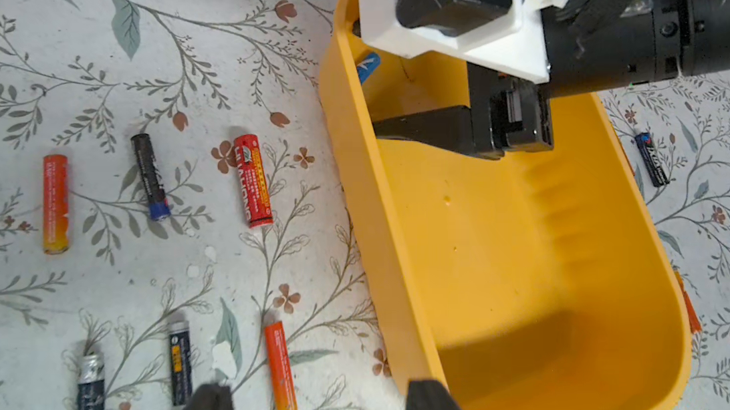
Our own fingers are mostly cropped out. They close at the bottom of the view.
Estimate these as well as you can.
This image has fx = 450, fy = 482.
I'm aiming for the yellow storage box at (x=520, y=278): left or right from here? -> Right
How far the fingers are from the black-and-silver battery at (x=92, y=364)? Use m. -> 0.146 m
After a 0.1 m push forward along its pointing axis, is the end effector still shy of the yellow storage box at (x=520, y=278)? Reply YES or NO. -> YES
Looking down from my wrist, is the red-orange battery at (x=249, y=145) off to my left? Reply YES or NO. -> YES
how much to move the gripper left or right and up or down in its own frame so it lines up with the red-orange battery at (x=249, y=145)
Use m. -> 0.045 m left, then 0.020 m down
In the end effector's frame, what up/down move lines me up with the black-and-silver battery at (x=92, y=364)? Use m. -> 0.076 m down
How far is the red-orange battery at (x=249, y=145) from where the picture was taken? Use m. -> 0.245 m
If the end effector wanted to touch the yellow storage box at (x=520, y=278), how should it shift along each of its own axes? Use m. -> 0.120 m right, then 0.109 m down, then 0.158 m forward
